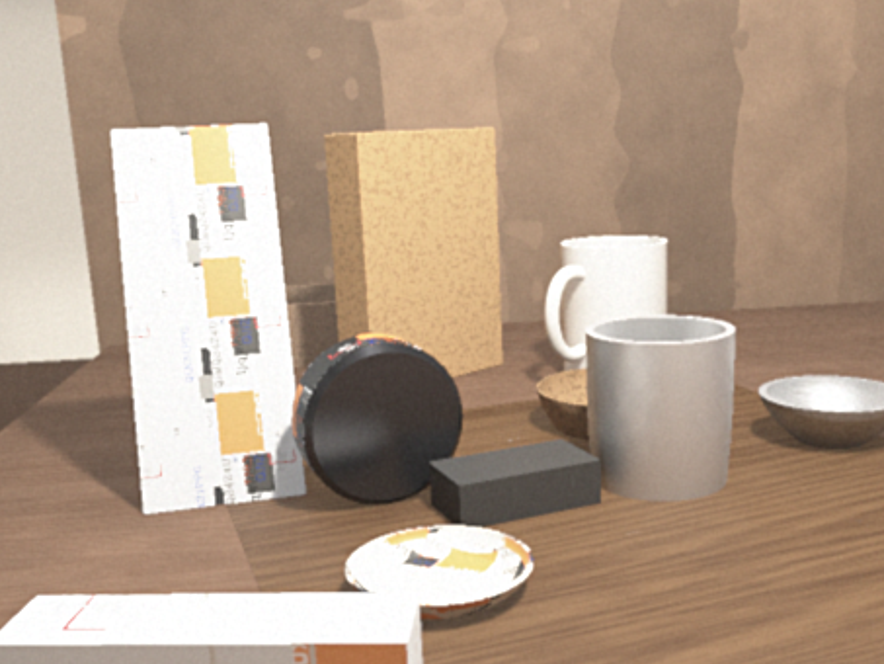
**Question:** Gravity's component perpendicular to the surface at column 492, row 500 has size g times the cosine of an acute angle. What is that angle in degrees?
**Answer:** Approximately 90 deg

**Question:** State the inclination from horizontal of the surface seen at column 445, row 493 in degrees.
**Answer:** Approximately 90 deg

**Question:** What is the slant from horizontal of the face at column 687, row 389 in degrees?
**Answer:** Approximately 89 deg

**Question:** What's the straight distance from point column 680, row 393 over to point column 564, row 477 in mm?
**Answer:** Approximately 70 millimetres

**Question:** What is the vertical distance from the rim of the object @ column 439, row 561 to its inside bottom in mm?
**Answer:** Approximately 9 millimetres

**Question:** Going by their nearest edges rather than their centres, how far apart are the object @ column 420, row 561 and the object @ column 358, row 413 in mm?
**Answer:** Approximately 63 millimetres

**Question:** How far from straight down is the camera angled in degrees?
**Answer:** Approximately 79 deg

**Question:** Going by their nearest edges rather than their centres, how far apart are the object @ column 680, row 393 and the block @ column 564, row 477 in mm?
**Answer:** Approximately 10 millimetres

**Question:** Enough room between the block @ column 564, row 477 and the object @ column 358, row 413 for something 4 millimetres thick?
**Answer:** Yep

